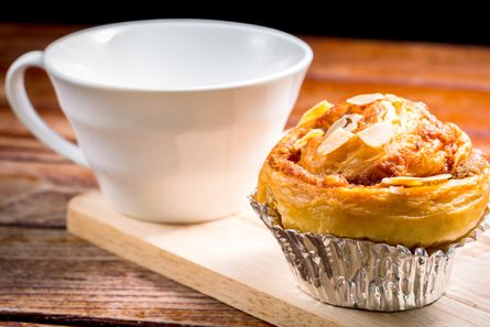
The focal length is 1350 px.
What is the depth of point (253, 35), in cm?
56.4
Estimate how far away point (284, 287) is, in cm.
46.4
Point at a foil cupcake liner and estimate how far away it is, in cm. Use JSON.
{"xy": [366, 266], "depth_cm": 44.3}
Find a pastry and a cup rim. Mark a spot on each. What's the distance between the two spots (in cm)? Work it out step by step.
Pastry: pixel (373, 202), depth ≈ 43.0 cm
Cup rim: pixel (185, 89), depth ≈ 48.4 cm
Offset in the image plane ≈ 7.5 cm
Depth offset = 48.4 - 43.0 = 5.4 cm
Straight-line distance = √(offset in the image plane² + depth offset²) = √(7.5² + 5.4²) = 9.2 cm
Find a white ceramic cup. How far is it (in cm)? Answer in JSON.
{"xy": [169, 110], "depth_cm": 49.0}
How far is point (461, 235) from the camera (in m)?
0.445
